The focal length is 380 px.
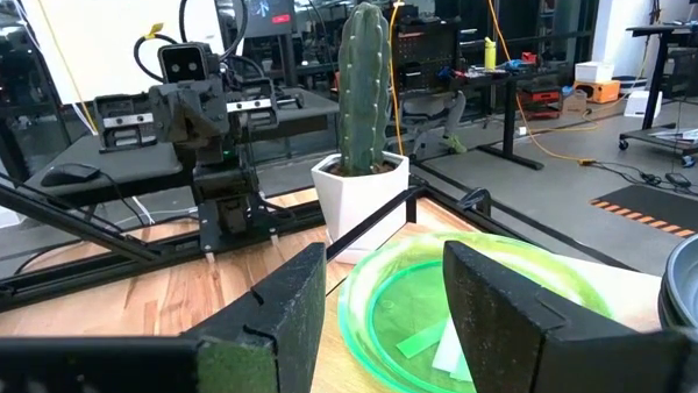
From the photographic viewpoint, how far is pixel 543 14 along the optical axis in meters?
4.574

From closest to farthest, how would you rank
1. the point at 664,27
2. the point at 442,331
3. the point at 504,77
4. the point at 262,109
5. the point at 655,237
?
1. the point at 442,331
2. the point at 262,109
3. the point at 655,237
4. the point at 504,77
5. the point at 664,27

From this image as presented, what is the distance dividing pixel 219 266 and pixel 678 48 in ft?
15.090

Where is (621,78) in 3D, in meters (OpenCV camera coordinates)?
(3.490, -1.511, 4.778)

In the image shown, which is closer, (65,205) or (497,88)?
(65,205)

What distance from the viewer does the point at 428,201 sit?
0.740 m

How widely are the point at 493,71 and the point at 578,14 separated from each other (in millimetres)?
2985

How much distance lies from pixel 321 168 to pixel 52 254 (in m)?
0.522

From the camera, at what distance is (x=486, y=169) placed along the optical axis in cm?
317.8

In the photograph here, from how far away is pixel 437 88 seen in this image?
8.054ft

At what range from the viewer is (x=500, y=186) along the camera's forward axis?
2839mm

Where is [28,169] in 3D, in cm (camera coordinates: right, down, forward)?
(-277.8, -23.7, 330.1)

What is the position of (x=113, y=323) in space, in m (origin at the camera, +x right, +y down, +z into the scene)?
(-0.311, 0.168, 0.504)

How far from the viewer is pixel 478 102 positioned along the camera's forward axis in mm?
4592

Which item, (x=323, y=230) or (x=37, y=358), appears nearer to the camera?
(x=37, y=358)

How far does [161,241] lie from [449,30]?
221.6cm

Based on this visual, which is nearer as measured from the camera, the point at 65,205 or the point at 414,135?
the point at 65,205

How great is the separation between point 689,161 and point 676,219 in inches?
40.61

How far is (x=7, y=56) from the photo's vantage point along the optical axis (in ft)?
9.820

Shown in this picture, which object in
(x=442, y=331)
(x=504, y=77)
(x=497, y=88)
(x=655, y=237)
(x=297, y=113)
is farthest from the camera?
(x=497, y=88)

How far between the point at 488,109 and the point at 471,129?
595 mm

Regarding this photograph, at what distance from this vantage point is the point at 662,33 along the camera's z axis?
326.9 cm

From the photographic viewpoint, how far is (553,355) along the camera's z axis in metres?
0.058
